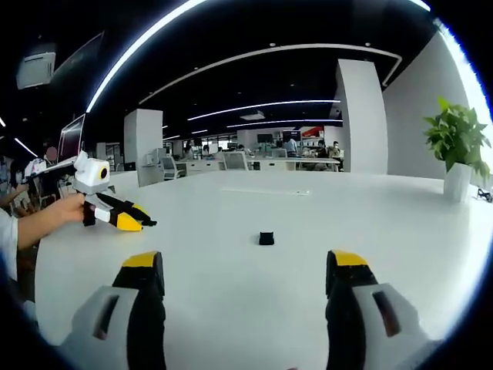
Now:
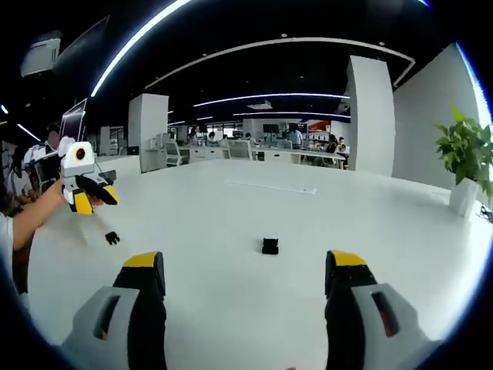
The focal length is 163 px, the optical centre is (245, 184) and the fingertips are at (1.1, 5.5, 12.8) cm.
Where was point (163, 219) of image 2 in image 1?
[165, 224]
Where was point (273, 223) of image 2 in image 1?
[269, 221]
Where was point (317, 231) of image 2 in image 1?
[314, 230]
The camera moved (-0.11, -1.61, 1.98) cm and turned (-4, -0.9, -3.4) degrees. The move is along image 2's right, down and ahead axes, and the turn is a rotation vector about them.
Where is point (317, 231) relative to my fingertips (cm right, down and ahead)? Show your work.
Match in image 1: (314, 230)
Lens distortion: too large to triangulate
Depth by eye ~ 25.3 cm
Right of the camera ~ 12.4 cm
Down from the camera ~ 8.1 cm
Offset = (right, down, depth) - fingertips = (12.4, 8.1, 25.3) - (1.1, 5.5, 12.8) = (11.3, 2.6, 12.5) cm
Would the fingertips close on that exact spot? no
